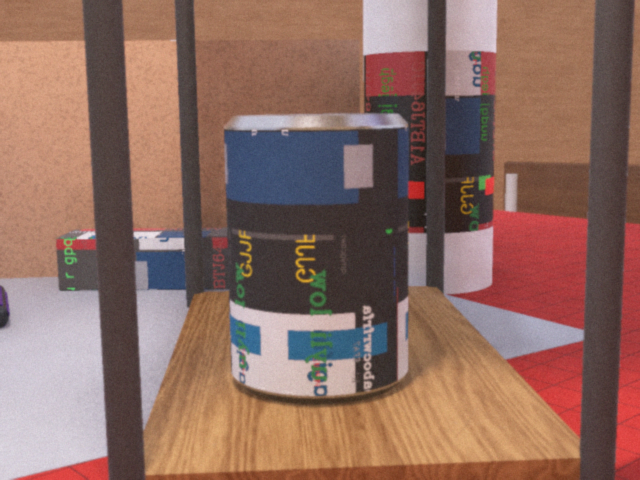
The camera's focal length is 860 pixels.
Estimate the real-world distance between the can seen at (318,254) and the point at (636,333). [mm]
226 mm
Where along the depth axis is the can seen at (318,254), counting from the camera? [mm]
317 mm
For the log: distance between the point at (510,90) and the point at (411,320)? [mm]
3285 mm
From where this photo was taken, how far away is the point at (114,297)? [mm]
255 mm
Distance between the point at (459,27) and the point at (173,198) please
[mm]
242 mm
